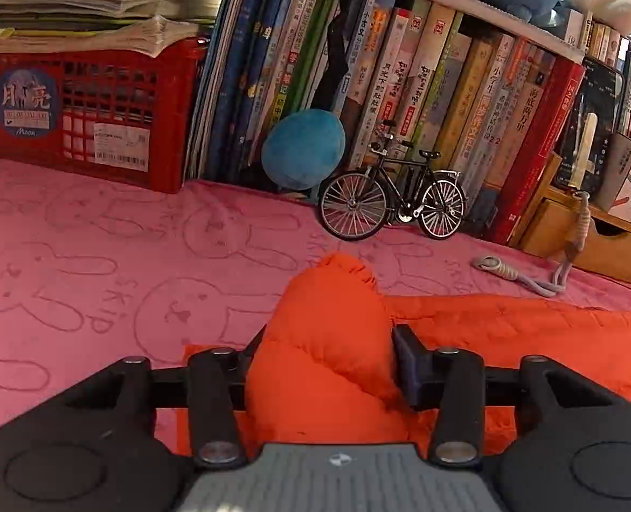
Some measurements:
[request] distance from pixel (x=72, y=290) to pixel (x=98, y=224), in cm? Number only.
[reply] 7.8
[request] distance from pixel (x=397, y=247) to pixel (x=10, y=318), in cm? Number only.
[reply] 32.5
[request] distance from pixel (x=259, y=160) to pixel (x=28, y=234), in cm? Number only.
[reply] 21.4
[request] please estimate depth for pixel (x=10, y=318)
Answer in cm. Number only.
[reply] 19.3
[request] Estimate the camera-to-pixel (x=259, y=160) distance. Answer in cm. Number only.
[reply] 35.8
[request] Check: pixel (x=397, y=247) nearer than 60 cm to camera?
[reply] yes
